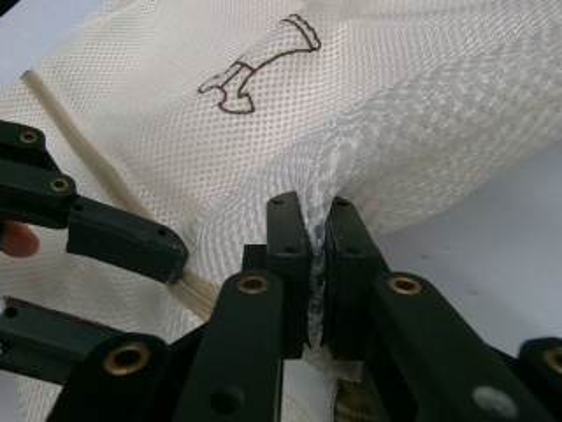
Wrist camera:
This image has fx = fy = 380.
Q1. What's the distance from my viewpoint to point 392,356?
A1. 0.06 m

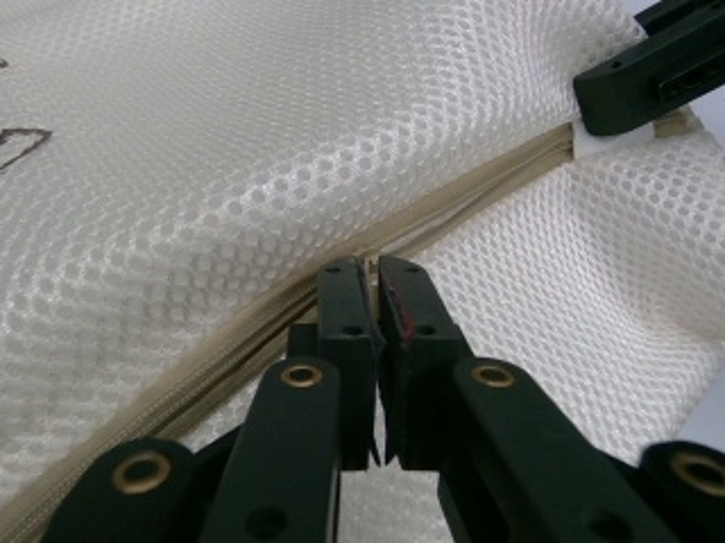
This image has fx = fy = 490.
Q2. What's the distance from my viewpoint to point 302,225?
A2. 0.10 m

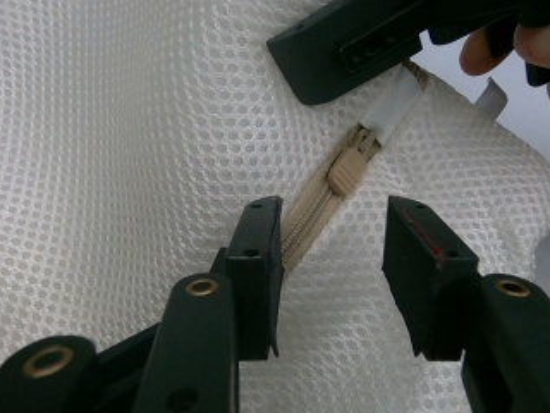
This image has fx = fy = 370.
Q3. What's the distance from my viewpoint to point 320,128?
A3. 0.13 m

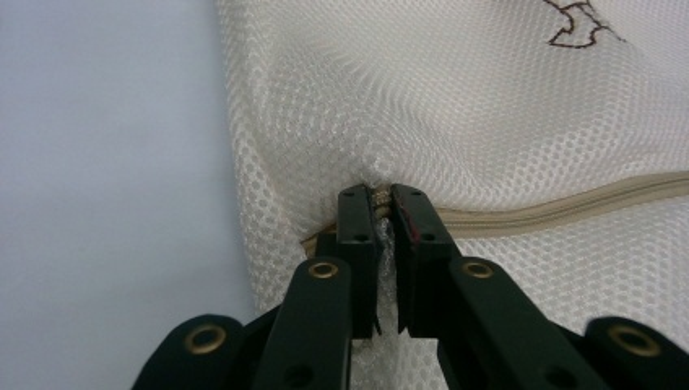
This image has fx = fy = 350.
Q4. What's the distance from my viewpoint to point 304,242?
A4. 0.11 m

